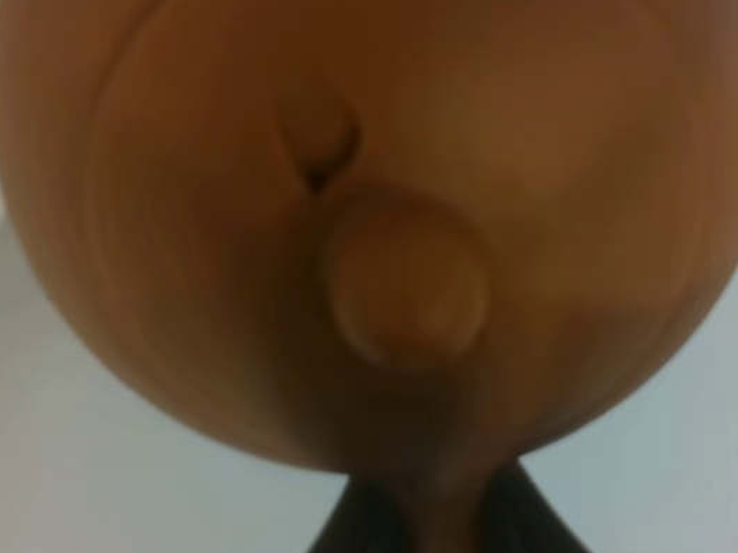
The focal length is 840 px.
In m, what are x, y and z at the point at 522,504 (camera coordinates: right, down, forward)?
(0.018, 0.026, 0.098)

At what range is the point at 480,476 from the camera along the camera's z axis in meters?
0.11

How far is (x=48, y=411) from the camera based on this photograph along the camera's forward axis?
0.743ft

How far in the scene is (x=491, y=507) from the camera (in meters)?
0.10

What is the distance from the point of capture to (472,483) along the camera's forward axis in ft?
0.35

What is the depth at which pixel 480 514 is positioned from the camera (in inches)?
4.27

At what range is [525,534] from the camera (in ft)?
0.30

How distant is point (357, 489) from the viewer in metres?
0.10

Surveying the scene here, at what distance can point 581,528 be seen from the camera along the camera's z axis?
21.9cm

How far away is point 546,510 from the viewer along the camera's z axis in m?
0.10
